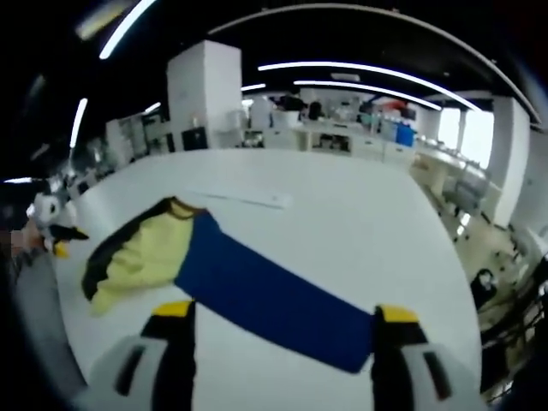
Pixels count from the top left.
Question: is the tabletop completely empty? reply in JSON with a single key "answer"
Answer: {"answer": "no"}

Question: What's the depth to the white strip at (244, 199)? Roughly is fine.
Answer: Around 48 cm.

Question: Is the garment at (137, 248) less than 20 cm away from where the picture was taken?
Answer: No.

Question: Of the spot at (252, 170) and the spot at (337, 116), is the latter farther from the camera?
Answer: Yes.

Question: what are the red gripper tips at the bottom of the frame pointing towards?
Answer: The gripper tips at the bottom are yellow and black, not red, and they point towards the table and the cloth on it.

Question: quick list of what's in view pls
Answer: Table, yellow and black fabric, dark blue panel, thin pale strip, gripper tips, ceiling lights, pillar, background benches

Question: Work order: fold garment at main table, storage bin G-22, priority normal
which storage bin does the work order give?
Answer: Bin G-22

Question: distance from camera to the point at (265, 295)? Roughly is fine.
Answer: Around 24 cm.

